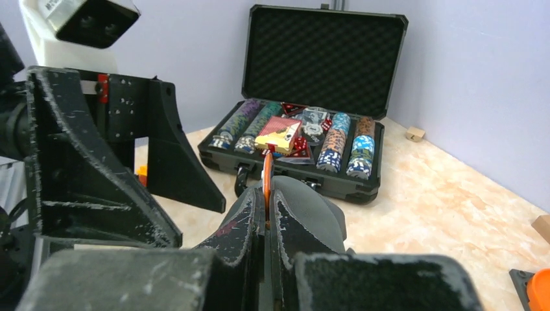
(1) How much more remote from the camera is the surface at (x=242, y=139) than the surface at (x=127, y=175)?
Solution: 36.0 centimeters
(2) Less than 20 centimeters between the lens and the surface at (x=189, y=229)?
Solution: nope
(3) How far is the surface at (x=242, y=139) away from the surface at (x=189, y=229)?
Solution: 18.4 centimeters
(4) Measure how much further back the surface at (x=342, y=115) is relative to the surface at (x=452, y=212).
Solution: 11.7 centimeters
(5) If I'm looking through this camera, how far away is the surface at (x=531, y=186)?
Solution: 48.4 centimeters
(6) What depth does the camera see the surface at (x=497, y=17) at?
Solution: 45.2 centimeters
